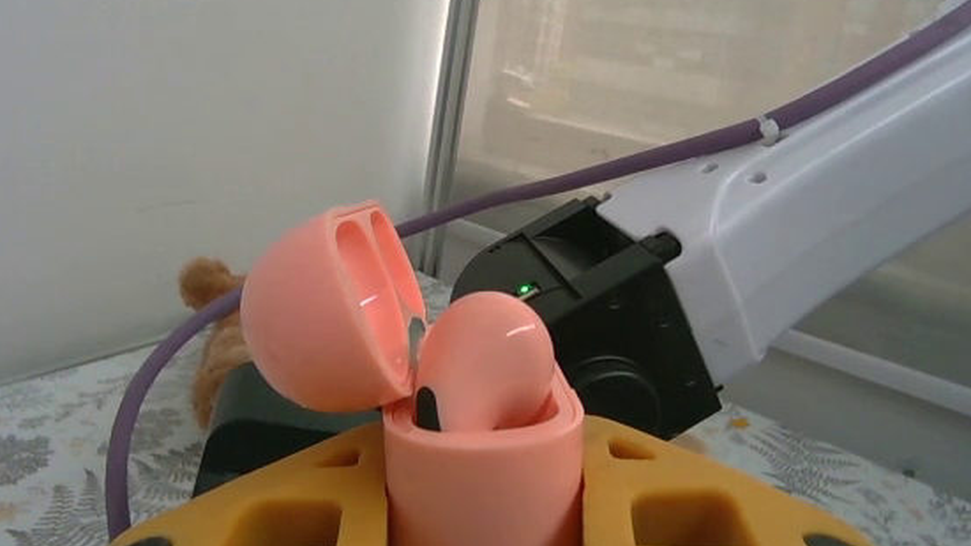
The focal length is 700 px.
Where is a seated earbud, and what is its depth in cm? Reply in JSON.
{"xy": [484, 368], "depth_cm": 7.0}
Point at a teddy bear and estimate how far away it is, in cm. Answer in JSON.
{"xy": [205, 280], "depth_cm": 58.7}
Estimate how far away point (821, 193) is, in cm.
21.1
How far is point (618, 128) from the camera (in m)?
0.913
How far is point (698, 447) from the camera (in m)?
0.653
